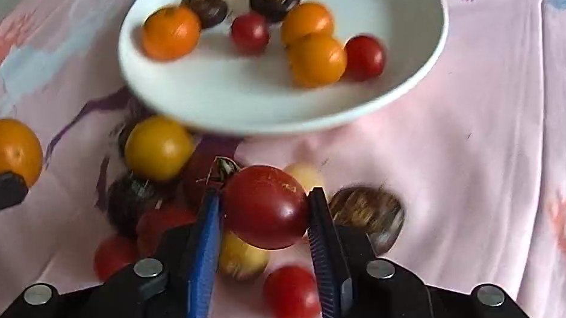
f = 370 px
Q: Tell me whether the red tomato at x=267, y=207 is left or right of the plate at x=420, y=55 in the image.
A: Left.
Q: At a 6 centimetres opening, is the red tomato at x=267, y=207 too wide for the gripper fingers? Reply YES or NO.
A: NO.
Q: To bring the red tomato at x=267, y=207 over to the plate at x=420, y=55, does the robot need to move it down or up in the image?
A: Up.
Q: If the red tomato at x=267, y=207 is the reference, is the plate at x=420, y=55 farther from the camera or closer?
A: Farther.
